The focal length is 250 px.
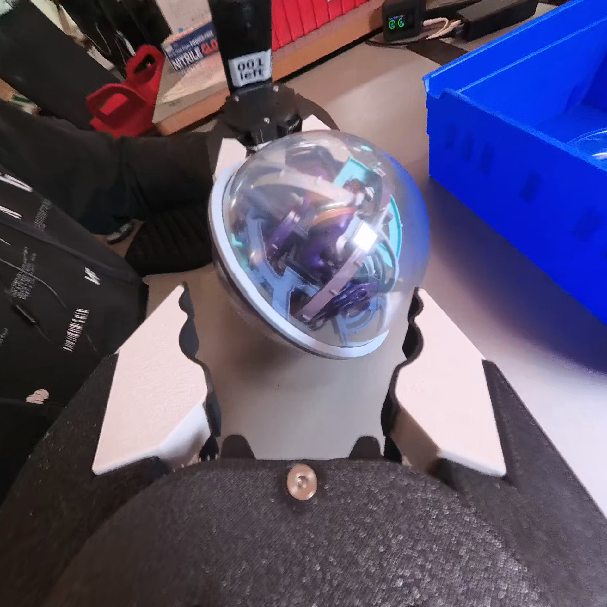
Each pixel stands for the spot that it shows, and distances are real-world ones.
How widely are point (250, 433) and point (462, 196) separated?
1.048 ft

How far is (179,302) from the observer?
0.361 feet

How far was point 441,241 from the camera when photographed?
0.866 feet

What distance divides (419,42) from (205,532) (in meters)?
0.75

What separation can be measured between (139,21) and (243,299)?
3112 millimetres

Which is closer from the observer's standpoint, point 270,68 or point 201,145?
point 270,68

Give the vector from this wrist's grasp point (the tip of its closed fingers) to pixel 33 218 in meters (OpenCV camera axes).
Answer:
(-0.280, -0.074, 0.112)

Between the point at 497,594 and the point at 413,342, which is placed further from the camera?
the point at 413,342

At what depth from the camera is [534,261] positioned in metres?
0.22

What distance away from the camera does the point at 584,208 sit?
0.16 meters

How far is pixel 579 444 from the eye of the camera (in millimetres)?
161

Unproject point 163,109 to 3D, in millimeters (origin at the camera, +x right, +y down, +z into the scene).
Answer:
(-350, -487, 639)

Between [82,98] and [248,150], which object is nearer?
[248,150]

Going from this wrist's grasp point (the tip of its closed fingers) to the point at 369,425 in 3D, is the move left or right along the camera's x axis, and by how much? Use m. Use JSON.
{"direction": "right", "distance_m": 0.052}

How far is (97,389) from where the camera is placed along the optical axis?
0.236 ft

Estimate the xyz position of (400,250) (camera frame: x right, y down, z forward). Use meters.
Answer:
(0.054, -0.030, 0.142)

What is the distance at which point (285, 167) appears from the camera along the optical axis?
0.478 ft

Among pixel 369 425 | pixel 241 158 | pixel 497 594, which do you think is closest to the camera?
pixel 497 594

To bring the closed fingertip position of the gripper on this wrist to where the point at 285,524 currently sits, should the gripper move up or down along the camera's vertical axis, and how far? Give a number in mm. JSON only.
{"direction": "down", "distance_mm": 53}

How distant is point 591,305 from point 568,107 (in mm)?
268

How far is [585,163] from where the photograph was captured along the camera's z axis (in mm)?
146

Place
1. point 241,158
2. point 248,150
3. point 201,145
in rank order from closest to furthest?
point 241,158 → point 248,150 → point 201,145

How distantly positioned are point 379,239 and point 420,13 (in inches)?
25.75

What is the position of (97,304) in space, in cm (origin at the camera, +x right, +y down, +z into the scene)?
(-22.9, 0.1, 28.4)

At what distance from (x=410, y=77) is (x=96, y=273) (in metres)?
0.58

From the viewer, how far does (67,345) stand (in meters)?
0.24

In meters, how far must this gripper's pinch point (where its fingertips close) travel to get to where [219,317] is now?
0.18
